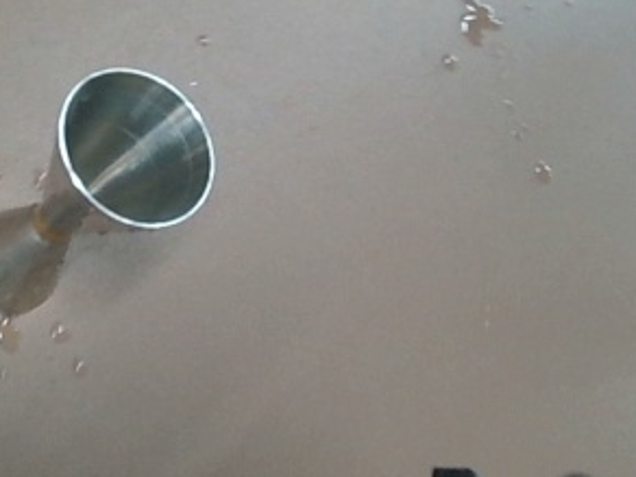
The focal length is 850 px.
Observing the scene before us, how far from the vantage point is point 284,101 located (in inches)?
16.96

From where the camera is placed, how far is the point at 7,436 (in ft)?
0.976

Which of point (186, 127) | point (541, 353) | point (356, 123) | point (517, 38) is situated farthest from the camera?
point (517, 38)

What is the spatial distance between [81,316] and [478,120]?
0.957ft

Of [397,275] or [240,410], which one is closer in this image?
[240,410]

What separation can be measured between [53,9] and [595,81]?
1.349 feet

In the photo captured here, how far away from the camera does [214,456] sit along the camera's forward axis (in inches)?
13.65

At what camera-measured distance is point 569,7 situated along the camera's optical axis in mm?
636

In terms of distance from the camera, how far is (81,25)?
1.209 feet

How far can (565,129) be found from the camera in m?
0.580

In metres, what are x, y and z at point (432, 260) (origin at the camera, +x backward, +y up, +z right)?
(-0.461, -0.011, 0.060)

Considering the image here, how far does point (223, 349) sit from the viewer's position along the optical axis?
0.365 metres

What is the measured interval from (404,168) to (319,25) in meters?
0.092

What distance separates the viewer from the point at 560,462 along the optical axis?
474mm

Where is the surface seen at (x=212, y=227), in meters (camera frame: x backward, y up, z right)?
(-0.380, 0.005, -0.048)

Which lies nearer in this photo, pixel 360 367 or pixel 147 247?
pixel 147 247

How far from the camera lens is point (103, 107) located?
0.773 ft

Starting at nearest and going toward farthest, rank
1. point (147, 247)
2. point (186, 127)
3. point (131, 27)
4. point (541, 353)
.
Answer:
point (186, 127), point (147, 247), point (131, 27), point (541, 353)

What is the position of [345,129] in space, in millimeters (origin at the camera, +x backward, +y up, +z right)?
(-451, 58, 14)

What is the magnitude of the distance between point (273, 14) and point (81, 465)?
0.827 feet

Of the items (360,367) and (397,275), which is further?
(397,275)

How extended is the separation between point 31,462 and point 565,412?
1.000 feet

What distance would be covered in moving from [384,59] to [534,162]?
0.127 m
